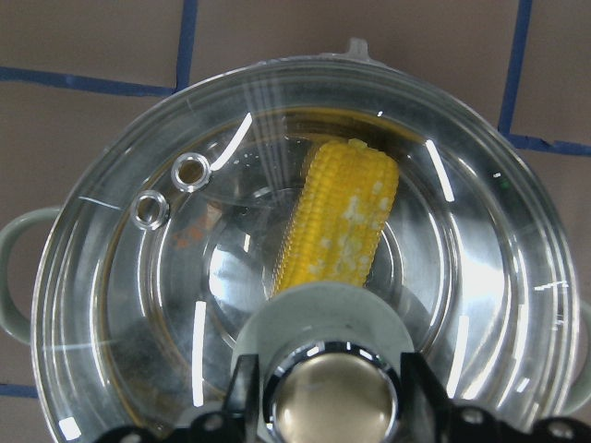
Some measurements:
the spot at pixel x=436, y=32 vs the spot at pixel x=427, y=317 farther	The spot at pixel x=436, y=32.
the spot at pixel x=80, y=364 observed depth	196 mm.
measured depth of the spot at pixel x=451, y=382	245 mm.
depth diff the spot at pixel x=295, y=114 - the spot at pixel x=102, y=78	-95 mm.
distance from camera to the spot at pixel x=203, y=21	302 mm.
